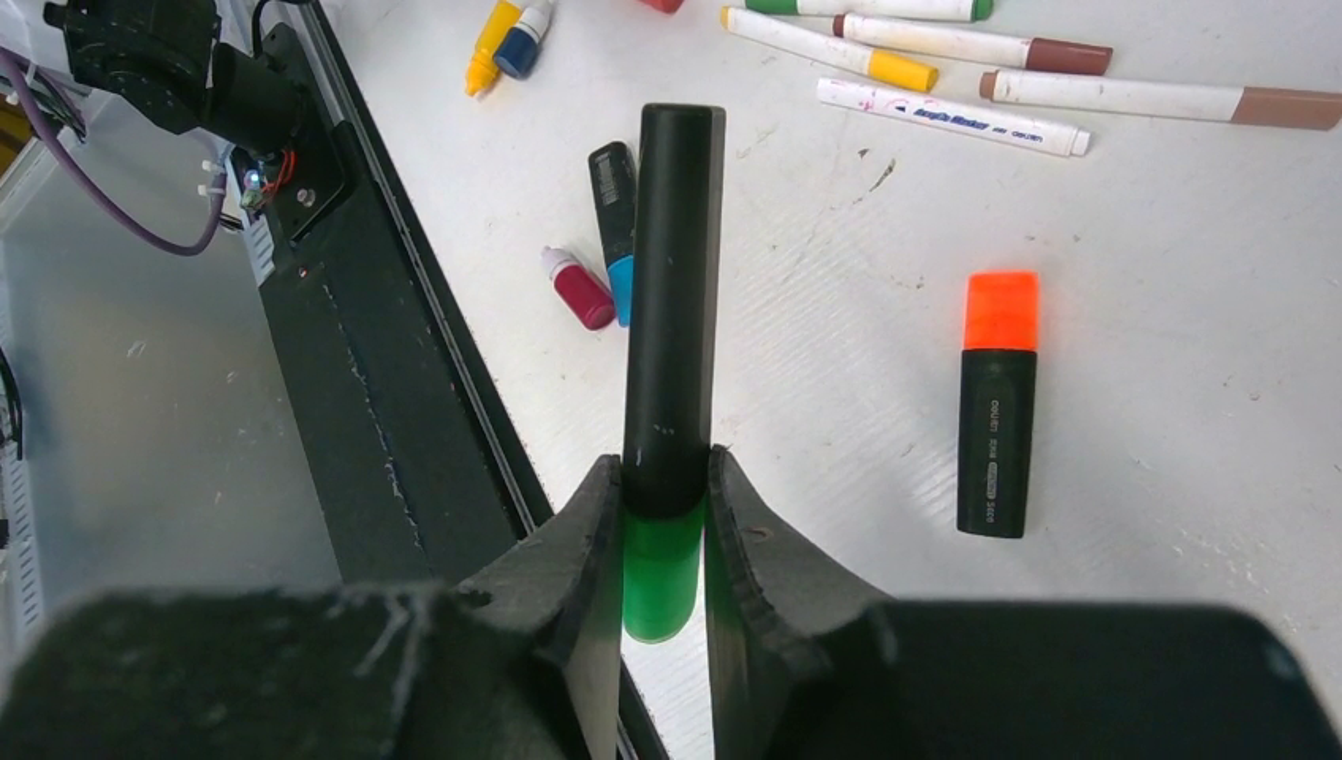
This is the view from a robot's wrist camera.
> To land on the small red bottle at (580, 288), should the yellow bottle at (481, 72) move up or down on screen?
down
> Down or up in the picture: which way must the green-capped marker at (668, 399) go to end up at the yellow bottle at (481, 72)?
up
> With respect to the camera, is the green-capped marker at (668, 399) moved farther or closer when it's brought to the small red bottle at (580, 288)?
farther
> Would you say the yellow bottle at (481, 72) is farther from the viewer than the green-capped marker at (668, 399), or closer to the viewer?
farther
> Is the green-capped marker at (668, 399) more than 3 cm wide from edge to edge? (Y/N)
N
